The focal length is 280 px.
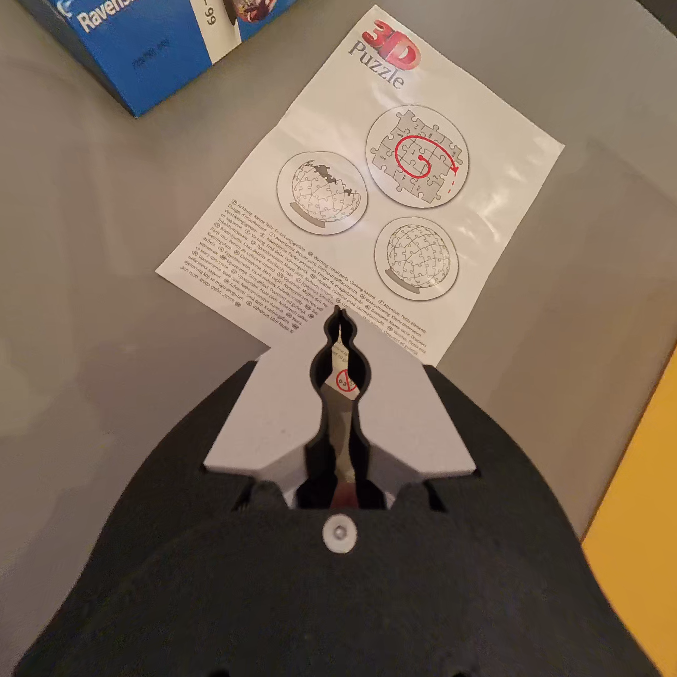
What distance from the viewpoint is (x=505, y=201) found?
0.573ft

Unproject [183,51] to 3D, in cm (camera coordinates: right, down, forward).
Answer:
(-7.7, -14.2, 14.0)

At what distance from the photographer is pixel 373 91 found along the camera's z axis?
0.557 ft

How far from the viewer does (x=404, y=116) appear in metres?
0.17

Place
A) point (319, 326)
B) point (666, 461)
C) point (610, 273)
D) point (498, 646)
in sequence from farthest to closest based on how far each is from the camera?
point (610, 273) > point (666, 461) > point (319, 326) > point (498, 646)

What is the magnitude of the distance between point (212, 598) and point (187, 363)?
0.12 m

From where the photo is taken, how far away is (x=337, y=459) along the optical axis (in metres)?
0.15

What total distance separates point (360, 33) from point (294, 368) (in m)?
0.21

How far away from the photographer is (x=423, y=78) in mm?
175

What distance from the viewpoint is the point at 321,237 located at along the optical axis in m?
0.16

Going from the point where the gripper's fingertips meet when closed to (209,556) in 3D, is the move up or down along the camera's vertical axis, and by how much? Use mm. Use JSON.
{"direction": "down", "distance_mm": 51}

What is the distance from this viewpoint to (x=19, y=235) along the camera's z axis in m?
0.14

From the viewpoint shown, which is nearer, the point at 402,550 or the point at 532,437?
the point at 402,550

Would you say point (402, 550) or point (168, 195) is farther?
point (168, 195)

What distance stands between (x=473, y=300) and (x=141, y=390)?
0.599 feet

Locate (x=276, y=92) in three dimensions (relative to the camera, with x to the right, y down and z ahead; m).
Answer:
(-0.035, -0.140, 0.162)

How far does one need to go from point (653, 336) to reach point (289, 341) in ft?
0.74

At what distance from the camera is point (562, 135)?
0.18 meters

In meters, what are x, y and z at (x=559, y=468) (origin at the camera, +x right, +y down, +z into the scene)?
(0.125, 0.073, 0.161)

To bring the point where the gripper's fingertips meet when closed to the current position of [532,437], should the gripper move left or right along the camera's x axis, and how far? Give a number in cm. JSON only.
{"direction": "right", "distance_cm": 10.9}

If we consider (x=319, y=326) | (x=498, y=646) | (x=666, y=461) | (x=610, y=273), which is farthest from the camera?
(x=610, y=273)

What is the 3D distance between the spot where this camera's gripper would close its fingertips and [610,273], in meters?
0.17

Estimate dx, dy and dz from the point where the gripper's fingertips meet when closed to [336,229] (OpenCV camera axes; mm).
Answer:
(-2, -46, 6)

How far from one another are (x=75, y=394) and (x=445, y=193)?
0.22 metres

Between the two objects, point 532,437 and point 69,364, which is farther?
point 532,437

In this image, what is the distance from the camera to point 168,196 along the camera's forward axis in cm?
14.8

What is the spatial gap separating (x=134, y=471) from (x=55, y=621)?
10.7 centimetres
